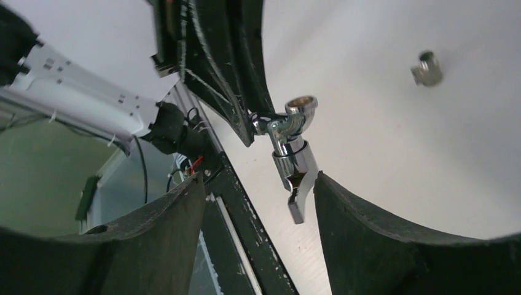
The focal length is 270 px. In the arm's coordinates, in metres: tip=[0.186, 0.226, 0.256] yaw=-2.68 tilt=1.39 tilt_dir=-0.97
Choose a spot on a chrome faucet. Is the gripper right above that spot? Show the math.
Chrome faucet: at (284, 126)
Spot straight below the gripper: (294, 192)
Error right in the picture: about 0.008 m, after correcting for the viewing angle (in raw pixels, the point is left of the landing spot)
Error up in the picture: about 0.037 m
Picture right, in the arm's axes = (cos(yaw), sin(yaw)) = (cos(-2.68), sin(-2.68)) = (-0.895, -0.445)
Picture up, in the arm's axes = (-sin(yaw), cos(yaw)) = (0.445, -0.895)
Move = error right * picture right + error up * picture up = 0.008 * (-0.895, -0.445) + 0.037 * (0.445, -0.895) = (0.009, -0.037) m
Target = tip + move = (0.186, 0.226) + (0.009, -0.037) = (0.195, 0.189) m
Length of the move = sqrt(0.009^2 + (-0.037)^2) = 0.038 m
Lined up (within 0.02 m)? 0.038 >= 0.02, so no
